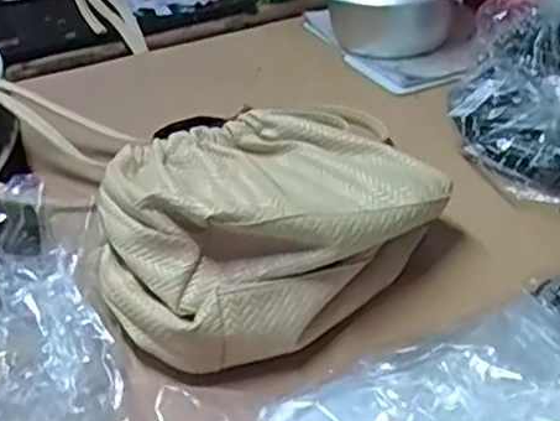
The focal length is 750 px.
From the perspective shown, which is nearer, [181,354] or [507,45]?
[181,354]

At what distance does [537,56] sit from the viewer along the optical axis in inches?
31.15

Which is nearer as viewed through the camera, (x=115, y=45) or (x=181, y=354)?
(x=181, y=354)

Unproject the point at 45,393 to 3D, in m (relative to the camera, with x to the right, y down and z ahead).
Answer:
(-0.165, 0.128, 0.532)

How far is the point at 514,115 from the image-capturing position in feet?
2.508

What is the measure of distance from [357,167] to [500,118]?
0.584 feet

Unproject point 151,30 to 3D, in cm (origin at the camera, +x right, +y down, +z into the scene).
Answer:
(-23.5, -32.9, 137.8)

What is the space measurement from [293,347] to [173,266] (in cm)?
11.0

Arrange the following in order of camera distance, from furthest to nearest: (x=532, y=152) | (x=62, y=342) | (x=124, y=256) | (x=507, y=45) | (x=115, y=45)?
1. (x=115, y=45)
2. (x=507, y=45)
3. (x=532, y=152)
4. (x=124, y=256)
5. (x=62, y=342)

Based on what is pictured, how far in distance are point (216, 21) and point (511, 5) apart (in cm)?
66.8

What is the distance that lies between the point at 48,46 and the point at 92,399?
92.9 cm

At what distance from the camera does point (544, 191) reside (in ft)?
2.364

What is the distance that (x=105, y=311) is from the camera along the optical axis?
602mm

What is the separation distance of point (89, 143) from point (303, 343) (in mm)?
523

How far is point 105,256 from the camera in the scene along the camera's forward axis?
0.624m

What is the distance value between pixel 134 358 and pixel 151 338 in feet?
0.183

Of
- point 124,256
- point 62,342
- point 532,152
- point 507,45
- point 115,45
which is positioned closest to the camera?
point 62,342

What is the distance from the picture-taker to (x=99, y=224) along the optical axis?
624mm

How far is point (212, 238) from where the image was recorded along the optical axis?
0.569 meters

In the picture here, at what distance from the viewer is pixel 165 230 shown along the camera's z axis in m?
0.569

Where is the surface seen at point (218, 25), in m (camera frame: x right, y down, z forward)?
(-0.114, -0.341, 1.383)

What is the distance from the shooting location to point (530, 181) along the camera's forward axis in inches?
29.11

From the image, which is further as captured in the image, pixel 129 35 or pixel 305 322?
pixel 129 35
